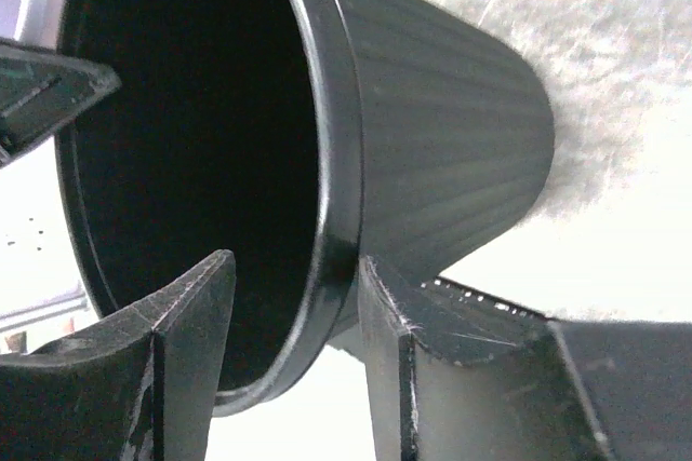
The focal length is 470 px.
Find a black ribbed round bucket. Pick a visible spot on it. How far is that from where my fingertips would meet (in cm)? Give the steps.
Where the fingertips would meet: pixel (296, 258), depth ≈ 14.9 cm
Black ribbed round bucket: pixel (323, 129), depth ≈ 14.1 cm
Forward = object depth - fingertip depth = 14.1 - 14.9 = -0.8 cm
Right of the fingertips ≈ 0.9 cm
Down from the fingertips ≈ -4.0 cm
Total distance = sqrt(forward^2 + right^2 + down^2) = sqrt((-0.8)^2 + 0.9^2 + (-4.0)^2) = 4.2 cm
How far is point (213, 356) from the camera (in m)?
0.109
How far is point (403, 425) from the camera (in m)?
0.060
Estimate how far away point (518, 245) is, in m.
0.386
